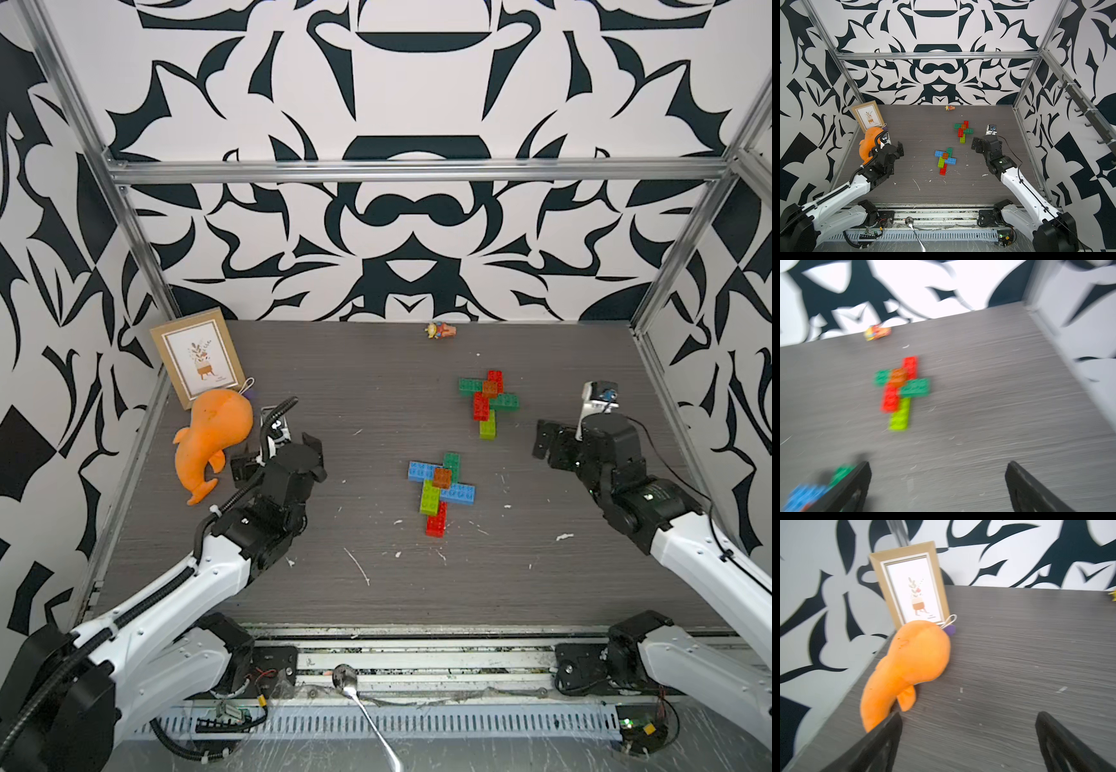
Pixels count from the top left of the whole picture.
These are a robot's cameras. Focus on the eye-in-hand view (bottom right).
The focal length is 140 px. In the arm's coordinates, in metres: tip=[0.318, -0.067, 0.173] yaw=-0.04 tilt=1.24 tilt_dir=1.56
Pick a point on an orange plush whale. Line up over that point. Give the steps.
Orange plush whale: pixel (909, 665)
Where the gripper would land: (975, 757)
Offset right in the picture ~ -0.107 m
Offset up in the picture ~ 0.112 m
Picture right, in the arm's axes = (cos(yaw), sin(yaw)) = (cos(-0.04), sin(-0.04)) = (0.999, -0.040)
Picture up, in the arm's axes = (-sin(yaw), cos(yaw)) = (0.040, 0.999)
Move = offset right * picture right + offset up * picture up = -0.107 * (0.999, -0.040) + 0.112 * (0.040, 0.999) = (-0.102, 0.116) m
Target = tip + move = (0.318, -0.067) + (-0.102, 0.116) = (0.216, 0.049) m
Length of the move = sqrt((-0.102)**2 + 0.116**2) = 0.154 m
Lined up to begin with (within 0.02 m)? 0.154 >= 0.02, so no
